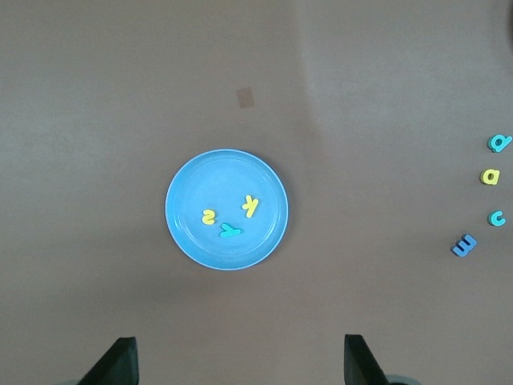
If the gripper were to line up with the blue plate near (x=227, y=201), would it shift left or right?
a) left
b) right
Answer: a) left
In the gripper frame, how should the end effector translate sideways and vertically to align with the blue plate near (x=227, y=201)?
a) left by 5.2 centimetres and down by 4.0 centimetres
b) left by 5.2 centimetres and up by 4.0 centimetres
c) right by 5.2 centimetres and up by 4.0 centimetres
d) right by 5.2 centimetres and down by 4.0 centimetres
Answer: b) left by 5.2 centimetres and up by 4.0 centimetres
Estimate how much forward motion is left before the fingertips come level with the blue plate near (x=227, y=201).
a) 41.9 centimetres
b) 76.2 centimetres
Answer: a) 41.9 centimetres
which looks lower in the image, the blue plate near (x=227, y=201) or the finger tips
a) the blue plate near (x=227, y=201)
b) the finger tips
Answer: b) the finger tips
